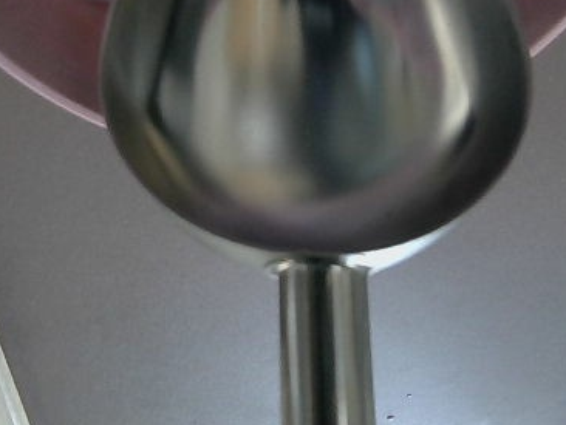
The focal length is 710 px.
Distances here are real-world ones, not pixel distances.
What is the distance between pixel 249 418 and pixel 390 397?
9.0 cm

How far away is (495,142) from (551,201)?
274mm

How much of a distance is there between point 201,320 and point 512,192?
17.5 centimetres

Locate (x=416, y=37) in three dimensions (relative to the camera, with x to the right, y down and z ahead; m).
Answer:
(0.022, -0.029, 0.117)

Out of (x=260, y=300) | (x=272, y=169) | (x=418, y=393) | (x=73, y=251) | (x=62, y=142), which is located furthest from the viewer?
(x=418, y=393)

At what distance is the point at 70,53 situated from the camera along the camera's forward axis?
0.194 meters

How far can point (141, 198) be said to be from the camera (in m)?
0.325

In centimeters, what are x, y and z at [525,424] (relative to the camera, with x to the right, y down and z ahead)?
(16.8, 14.7, 50.8)

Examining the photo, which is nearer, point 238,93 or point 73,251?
point 238,93

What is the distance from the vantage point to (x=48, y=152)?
301 millimetres

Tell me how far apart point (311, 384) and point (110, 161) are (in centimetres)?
22.5

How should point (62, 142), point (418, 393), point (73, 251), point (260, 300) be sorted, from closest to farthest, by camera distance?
1. point (62, 142)
2. point (73, 251)
3. point (260, 300)
4. point (418, 393)

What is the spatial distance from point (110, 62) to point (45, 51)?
61 millimetres

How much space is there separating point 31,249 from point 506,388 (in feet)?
1.037

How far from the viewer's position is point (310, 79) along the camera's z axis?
112 mm

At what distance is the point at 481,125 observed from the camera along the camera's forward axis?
0.401 feet

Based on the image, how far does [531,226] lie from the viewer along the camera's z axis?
1.269 ft

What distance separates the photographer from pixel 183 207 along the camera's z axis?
0.401 ft

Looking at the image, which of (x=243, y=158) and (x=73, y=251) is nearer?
(x=243, y=158)

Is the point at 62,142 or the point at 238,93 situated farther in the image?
the point at 62,142

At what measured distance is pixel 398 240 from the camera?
11.5 cm

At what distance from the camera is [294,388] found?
0.106 metres

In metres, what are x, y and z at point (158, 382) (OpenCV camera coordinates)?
(-0.070, 0.096, 0.407)
